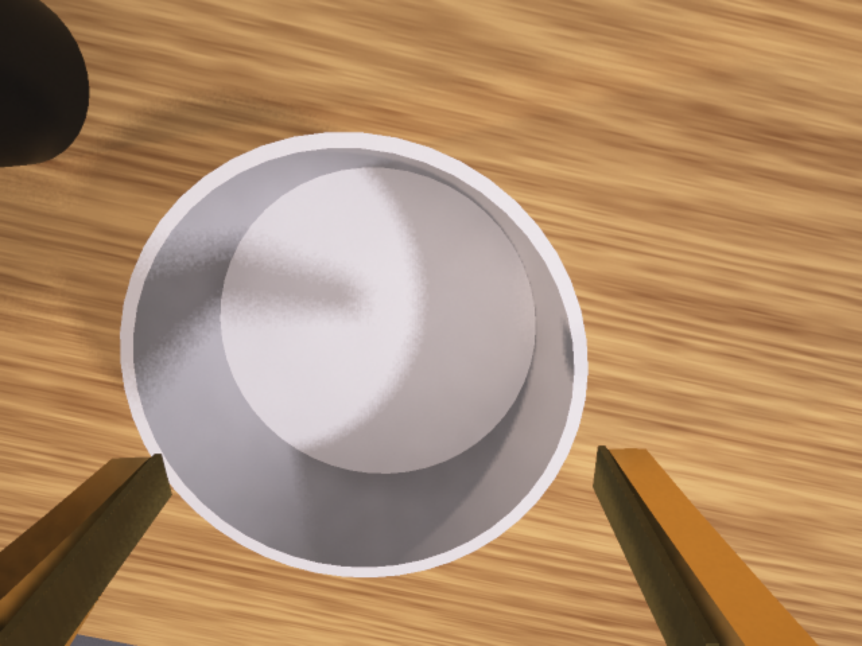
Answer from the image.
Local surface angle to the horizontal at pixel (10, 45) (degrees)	82
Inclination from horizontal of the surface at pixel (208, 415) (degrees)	88
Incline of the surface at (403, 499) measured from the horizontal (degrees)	88
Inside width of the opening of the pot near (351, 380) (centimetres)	11
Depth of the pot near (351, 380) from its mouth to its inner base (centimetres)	4
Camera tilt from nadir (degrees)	14
